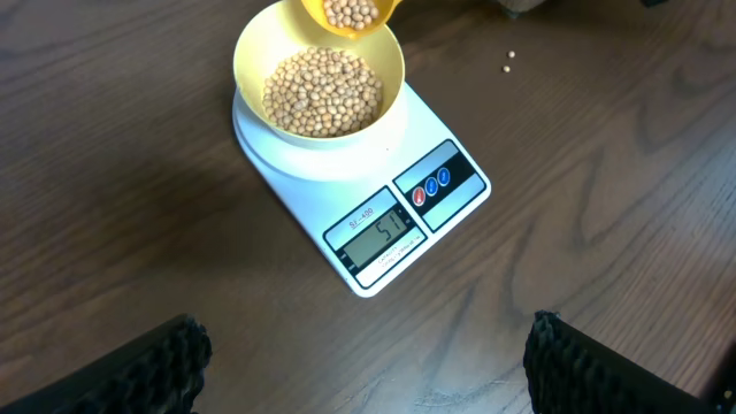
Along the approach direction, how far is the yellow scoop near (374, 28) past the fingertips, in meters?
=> Roughly 0.205 meters ahead of the tips.
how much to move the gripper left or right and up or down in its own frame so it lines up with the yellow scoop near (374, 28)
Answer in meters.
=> You'd move 0.002 meters right and 0.071 meters up.
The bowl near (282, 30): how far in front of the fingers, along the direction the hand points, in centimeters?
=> Close to 24.2 centimeters.
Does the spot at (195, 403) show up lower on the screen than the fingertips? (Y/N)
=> Y.
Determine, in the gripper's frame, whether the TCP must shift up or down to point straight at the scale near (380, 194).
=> You'd move down.
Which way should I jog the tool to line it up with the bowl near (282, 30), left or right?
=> Left for the bowl near (282, 30).
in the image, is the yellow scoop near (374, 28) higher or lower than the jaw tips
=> The yellow scoop near (374, 28) is higher in the image.
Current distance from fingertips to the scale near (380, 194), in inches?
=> Estimated at 8.3 inches.
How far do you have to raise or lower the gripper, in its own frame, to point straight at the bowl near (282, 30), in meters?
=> It's 0.069 meters up in the gripper's frame.
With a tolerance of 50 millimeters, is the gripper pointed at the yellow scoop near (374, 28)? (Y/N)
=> N
